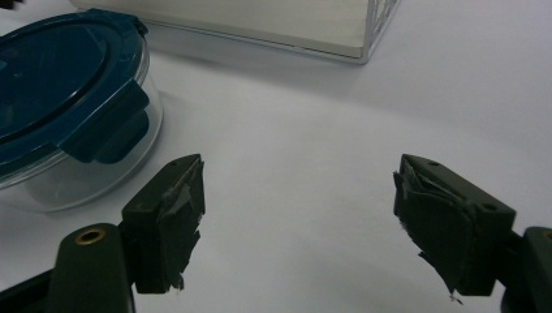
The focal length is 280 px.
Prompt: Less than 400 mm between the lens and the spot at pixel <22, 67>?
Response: Yes.

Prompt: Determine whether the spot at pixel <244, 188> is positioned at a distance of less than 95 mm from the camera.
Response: No.

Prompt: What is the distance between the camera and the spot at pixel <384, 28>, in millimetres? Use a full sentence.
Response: Judging by eye, the spot at pixel <384, 28> is 252 mm from the camera.

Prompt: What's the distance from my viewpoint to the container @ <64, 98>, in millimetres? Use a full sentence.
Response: From the viewpoint of this photo, the container @ <64, 98> is 150 mm away.

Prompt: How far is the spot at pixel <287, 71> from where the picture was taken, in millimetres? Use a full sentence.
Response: From the viewpoint of this photo, the spot at pixel <287, 71> is 242 mm away.

